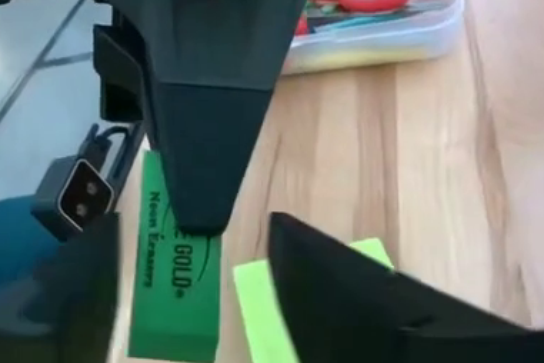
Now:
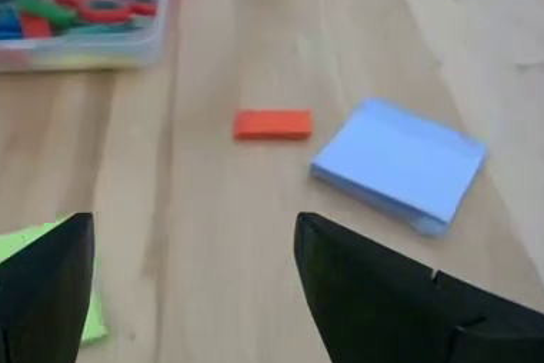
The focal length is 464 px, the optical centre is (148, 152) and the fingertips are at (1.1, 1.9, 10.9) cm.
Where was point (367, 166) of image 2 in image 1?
out of view
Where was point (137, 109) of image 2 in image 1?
[434, 106]
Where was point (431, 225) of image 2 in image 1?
out of view
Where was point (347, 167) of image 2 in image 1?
out of view
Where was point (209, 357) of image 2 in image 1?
out of view
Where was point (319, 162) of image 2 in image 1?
out of view
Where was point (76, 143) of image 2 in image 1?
[358, 150]
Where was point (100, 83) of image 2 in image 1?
[374, 80]
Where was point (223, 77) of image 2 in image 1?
out of view
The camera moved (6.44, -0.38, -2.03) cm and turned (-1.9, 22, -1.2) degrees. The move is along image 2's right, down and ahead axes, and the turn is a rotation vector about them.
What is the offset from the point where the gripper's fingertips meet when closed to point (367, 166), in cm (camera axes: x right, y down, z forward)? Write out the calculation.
Same point in image 1: out of view, so can't triangulate
Depth by eye ≈ 27.3 cm
Right of the camera = (x − centre x) × depth / focal length = (367 − 148) × 27.3 / 464 = 12.9 cm
Down from the camera = (y − centre y) × depth / focal length = (166 − 152) × 27.3 / 464 = 0.8 cm
From the fingertips = (right, down, depth) − fingertips = (12.9, 0.8, 27.3) − (1.1, 1.9, 10.9) = (11.8, -1.1, 16.4) cm
Is that point where the fingertips would close? no
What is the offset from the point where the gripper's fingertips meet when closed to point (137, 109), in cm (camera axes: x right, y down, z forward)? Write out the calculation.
Same point in image 1: (434, 106)
Lens distortion: small
Corrected for the turn = (434, 106) rotated by (1.9, -22, 1.2) degrees = (228, 101)
Shift in x = 228 − 137 = 91 px
Pixels from centre = 228 − 148 = 80 px
Depth = (focal length × move right − pixels from centre × move ahead) / shift = (464 × 6.44 − 80 × (-2.03)) / 91 = (2988.16 − (-162.4)) / 91 = 3150.56 / 91 = 34.6 cm
Right of the camera = (x − centre x) × depth / focal length = (137 − 148) × 34.6 / 464 = -0.8 cm
Down from the camera = (y − centre y) × depth / focal length = (109 − 152) × 34.6 / 464 = -3.2 cm
From the fingertips = (right, down, depth) − fingertips = (-0.8, -3.2, 34.6) − (1.1, 1.9, 10.9) = (-1.9, -5.1, 23.7) cm
Is that point where the fingertips would close? no
